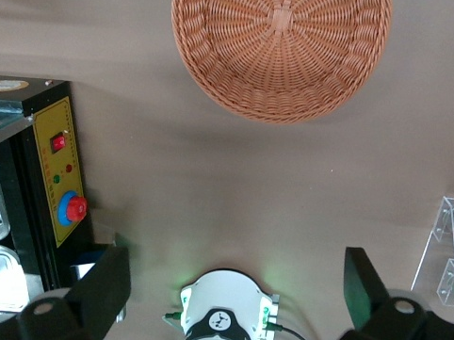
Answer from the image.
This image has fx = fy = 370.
| measured fingertip distance to the reddish-brown woven basket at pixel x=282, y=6 | 0.43 m |
